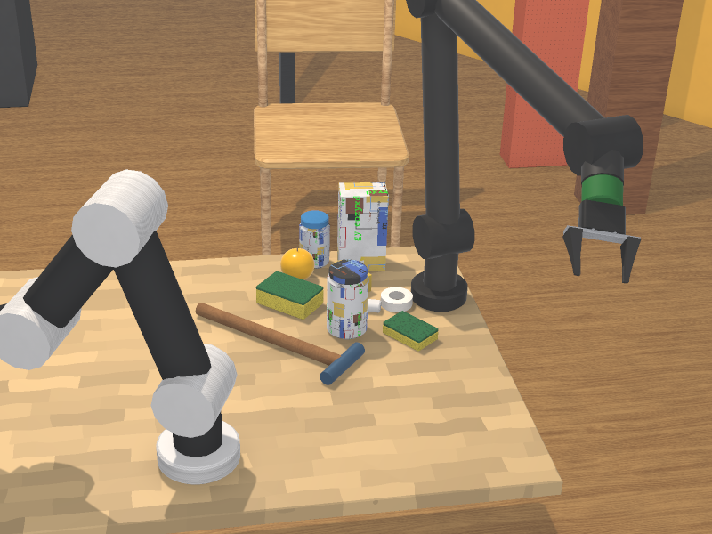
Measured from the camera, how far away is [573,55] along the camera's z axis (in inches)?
155.90

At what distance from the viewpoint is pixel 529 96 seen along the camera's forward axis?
1800 mm

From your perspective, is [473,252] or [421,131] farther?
[421,131]

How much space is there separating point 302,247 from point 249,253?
4.302 ft

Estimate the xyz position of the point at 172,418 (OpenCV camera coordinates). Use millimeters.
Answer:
(-276, 228, 1665)

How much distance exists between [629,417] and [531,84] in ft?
4.433

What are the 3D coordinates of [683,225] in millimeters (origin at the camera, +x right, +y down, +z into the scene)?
(1122, -142, 3799)

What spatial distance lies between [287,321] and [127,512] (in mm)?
567

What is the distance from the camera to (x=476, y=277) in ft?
11.373

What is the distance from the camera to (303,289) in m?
2.141

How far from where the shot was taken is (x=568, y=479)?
8.741ft

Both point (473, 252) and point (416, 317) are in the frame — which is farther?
point (473, 252)

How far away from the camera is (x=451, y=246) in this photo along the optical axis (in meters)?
2.098

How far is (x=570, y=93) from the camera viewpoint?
1.766m

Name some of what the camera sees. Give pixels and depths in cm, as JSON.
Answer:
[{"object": "jar", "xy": [347, 299], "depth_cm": 201.5}]

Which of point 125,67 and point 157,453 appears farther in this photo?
point 125,67

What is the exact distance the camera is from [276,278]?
2175 millimetres

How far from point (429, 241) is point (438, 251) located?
2.7 centimetres
